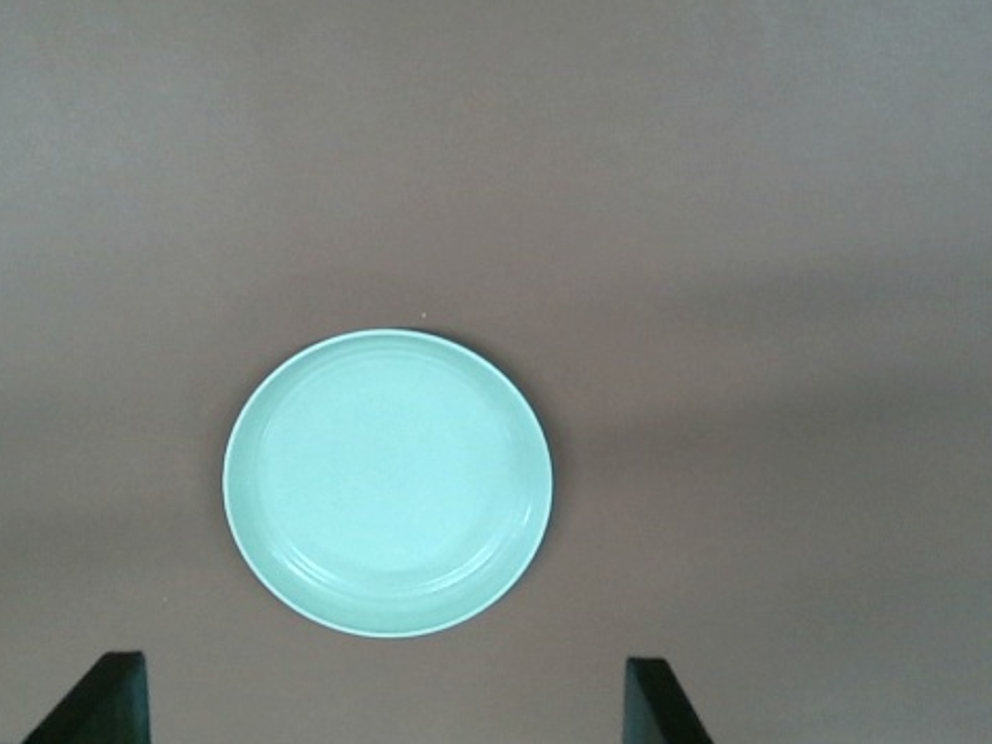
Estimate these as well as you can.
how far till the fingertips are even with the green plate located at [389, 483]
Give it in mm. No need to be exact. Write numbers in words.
three hundred thirty-eight millimetres
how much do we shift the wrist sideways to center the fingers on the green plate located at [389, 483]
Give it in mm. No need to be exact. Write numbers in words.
left twenty-three millimetres
